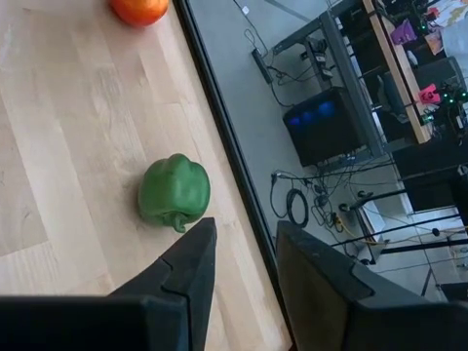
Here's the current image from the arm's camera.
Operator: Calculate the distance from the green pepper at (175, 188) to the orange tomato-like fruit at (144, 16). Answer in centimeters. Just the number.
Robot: 24.6
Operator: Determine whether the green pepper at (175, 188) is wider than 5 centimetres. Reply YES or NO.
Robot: YES.
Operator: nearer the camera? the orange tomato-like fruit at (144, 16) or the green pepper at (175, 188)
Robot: green pepper
